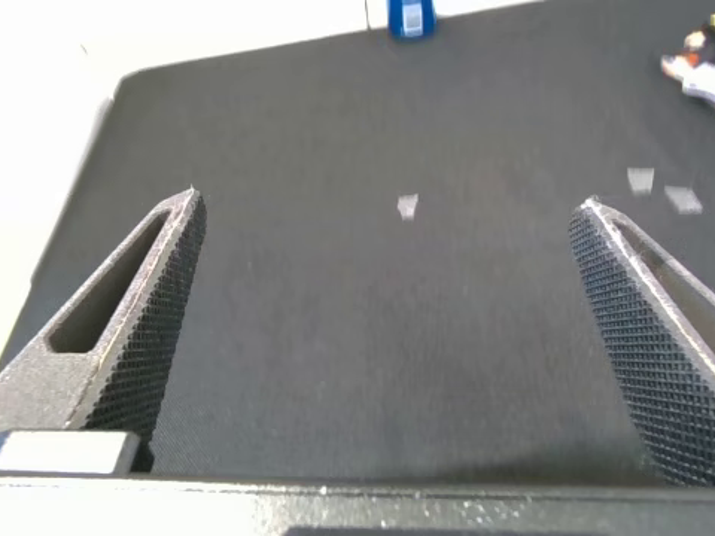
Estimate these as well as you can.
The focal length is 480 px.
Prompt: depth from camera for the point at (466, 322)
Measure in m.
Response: 0.367

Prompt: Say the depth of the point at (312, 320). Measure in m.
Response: 0.385

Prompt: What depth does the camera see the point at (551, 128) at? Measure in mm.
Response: 517

